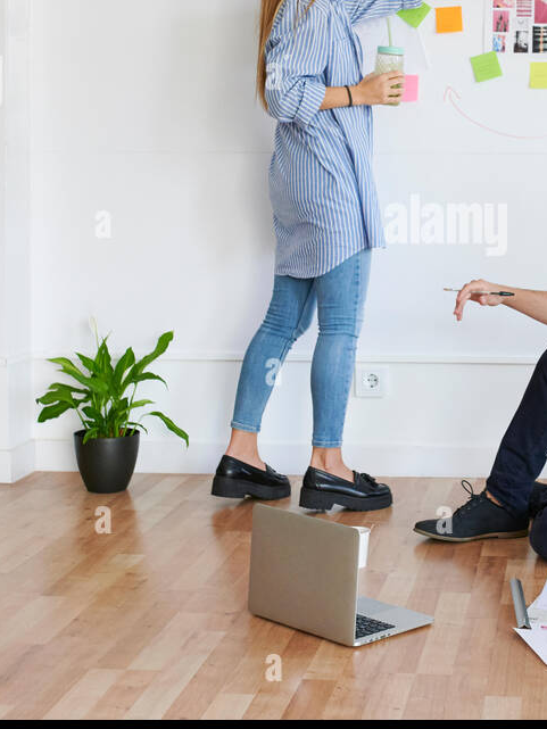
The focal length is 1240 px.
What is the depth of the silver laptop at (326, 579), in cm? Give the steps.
Opposite edges: (248, 576), (432, 619)
Actual span ≈ 34.5 cm
Span in pixels = sqrt((432 - 248)^2 + (619 - 576)^2) = 189 px
Distance from the camera = focal length * actual span / span in pixels = 1240 * 34.5 / 189 = 226.3 cm
